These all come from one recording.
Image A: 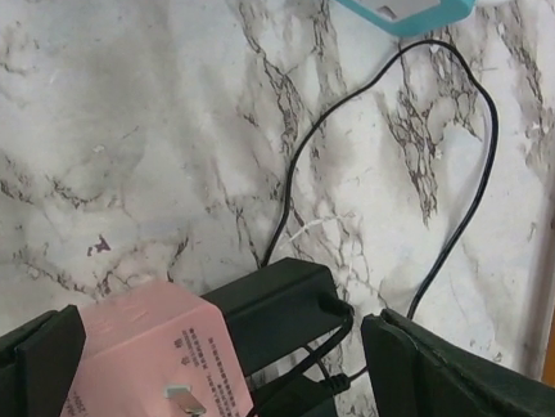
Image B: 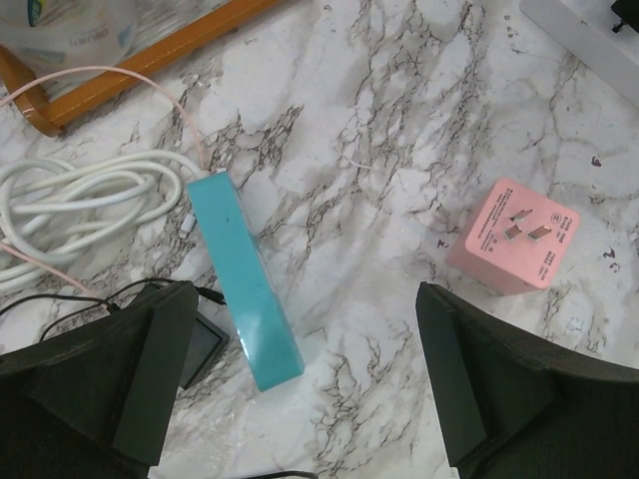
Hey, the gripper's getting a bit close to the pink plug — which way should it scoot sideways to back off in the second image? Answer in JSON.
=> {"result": "left"}
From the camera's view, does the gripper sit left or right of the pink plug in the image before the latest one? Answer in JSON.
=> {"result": "right"}
